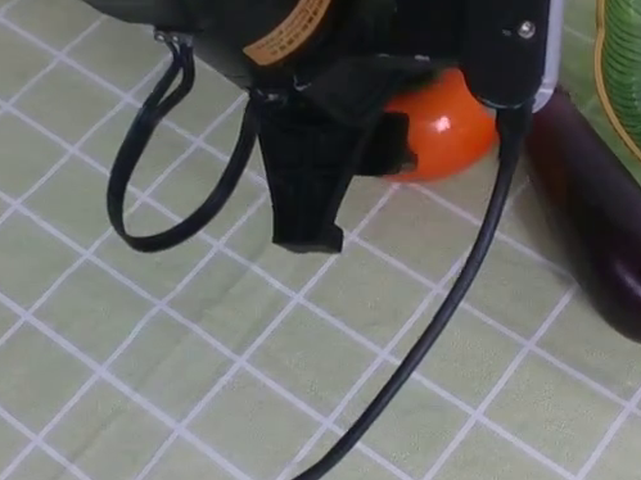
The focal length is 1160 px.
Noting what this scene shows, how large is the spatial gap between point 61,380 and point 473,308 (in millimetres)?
183

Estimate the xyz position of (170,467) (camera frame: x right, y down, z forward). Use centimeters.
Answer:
(-6.3, 9.5, 48.1)

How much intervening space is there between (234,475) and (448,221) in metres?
0.152

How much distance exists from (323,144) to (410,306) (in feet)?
0.420

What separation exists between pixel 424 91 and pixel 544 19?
12.0 cm

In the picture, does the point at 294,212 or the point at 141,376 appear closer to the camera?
the point at 294,212

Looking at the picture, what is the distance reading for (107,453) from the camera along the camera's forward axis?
48.7 centimetres

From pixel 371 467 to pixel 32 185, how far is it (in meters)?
0.222

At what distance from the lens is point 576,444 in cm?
46.8

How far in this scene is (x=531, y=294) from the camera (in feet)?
1.665

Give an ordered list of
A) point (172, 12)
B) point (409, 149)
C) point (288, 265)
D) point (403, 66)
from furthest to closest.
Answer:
point (288, 265)
point (409, 149)
point (403, 66)
point (172, 12)

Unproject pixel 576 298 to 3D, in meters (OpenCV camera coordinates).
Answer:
(0.111, 0.025, 0.504)

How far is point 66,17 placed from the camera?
62.5cm

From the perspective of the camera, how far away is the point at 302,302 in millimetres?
517

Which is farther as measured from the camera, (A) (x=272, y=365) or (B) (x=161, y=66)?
(B) (x=161, y=66)

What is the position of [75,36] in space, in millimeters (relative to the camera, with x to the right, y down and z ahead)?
(-129, -107, 617)

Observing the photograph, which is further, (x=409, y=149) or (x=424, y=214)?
(x=424, y=214)

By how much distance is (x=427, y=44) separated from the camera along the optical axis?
1.231 ft

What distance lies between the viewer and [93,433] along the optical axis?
49.3cm

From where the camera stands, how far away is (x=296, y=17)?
345 mm

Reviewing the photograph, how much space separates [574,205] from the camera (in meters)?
0.491

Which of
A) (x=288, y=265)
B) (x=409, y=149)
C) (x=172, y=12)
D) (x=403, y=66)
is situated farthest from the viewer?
(x=288, y=265)
